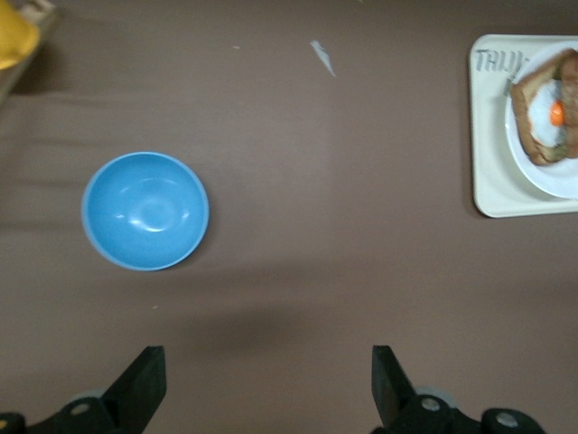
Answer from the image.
From the lens, the point at (368, 61) is about 0.483 metres away.
In camera coordinates, the point at (141, 99) has a depth of 0.437 metres.
Looking at the point at (385, 19) and the point at (32, 132), the one further back is the point at (385, 19).
The depth of the point at (444, 184) is 0.510 metres.
The segment joining the point at (202, 79) and the point at (32, 132) has a length of 0.214 metres.
The distance of the point at (385, 19) from the point at (368, 61) is about 0.066 metres.
In camera coordinates, the point at (16, 117) has a depth of 0.415 metres.
The distance between the camera and the point at (202, 79) comes out to 0.448 metres.
